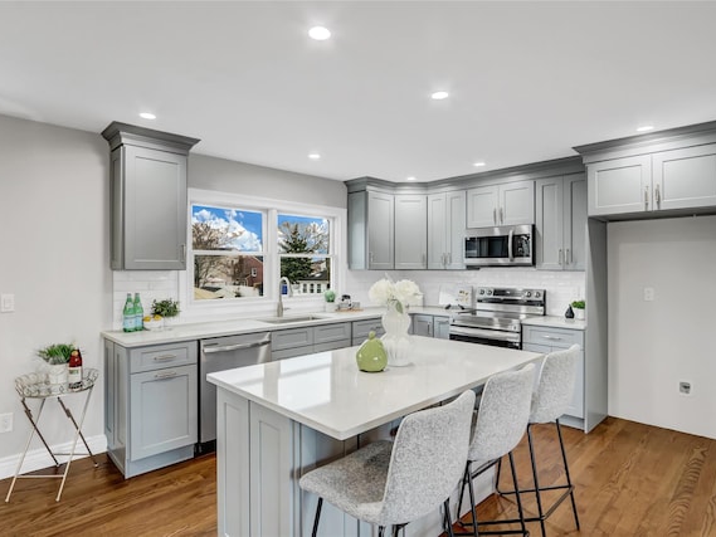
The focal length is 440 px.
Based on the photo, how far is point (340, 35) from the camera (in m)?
1.95

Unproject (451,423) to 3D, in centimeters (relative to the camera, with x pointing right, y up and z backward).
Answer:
(32, -53, -150)

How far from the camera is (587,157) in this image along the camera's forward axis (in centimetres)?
365

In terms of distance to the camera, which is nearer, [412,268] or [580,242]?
[580,242]

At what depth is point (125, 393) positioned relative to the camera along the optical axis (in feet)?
9.85

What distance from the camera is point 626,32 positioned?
188 cm

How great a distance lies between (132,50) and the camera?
2.10 meters

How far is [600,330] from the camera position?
3.97m

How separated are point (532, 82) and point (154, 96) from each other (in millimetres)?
2209

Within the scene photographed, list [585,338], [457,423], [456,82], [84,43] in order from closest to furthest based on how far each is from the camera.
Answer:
[457,423], [84,43], [456,82], [585,338]

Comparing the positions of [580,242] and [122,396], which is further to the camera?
[580,242]

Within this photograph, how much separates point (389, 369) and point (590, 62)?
73.5 inches

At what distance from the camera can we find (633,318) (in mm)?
3983

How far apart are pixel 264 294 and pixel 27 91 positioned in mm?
2544

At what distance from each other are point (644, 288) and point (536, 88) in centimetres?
246

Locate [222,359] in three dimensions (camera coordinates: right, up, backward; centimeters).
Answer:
(-106, -71, -342)

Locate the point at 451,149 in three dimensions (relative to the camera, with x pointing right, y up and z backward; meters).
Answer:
(0.80, 1.03, -3.73)

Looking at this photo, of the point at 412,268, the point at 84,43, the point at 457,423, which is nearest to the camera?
the point at 457,423

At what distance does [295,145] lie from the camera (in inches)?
143

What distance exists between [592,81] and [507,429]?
6.26ft

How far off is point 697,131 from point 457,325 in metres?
2.57

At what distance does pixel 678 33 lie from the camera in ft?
6.19

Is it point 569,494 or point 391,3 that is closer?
point 391,3
